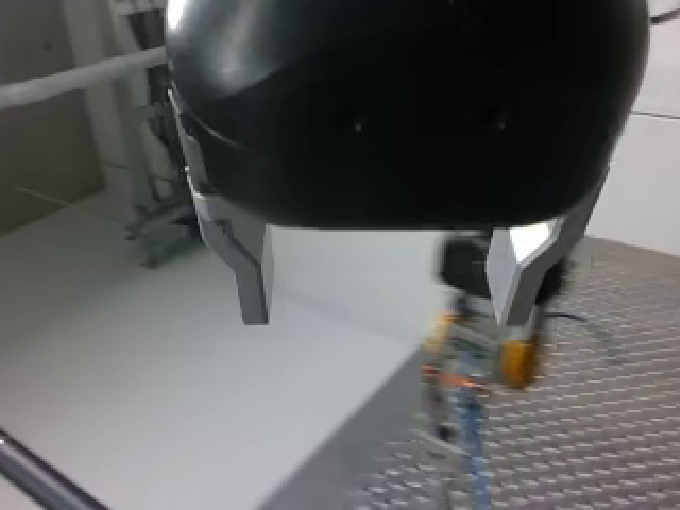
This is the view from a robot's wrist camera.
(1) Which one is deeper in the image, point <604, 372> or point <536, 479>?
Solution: Of point <536, 479> and point <604, 372>, the one farther from the camera is point <604, 372>.
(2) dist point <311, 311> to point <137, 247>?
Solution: From point <311, 311> to point <137, 247> it is 0.80 m.
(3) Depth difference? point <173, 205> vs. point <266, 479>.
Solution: The depth of point <173, 205> minus the depth of point <266, 479> comes out to 0.82 m.
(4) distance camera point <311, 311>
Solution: From the lens, point <311, 311> is about 1.95 m away.
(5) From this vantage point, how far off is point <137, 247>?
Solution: The estimated depth of point <137, 247> from the camera is 2.37 m.
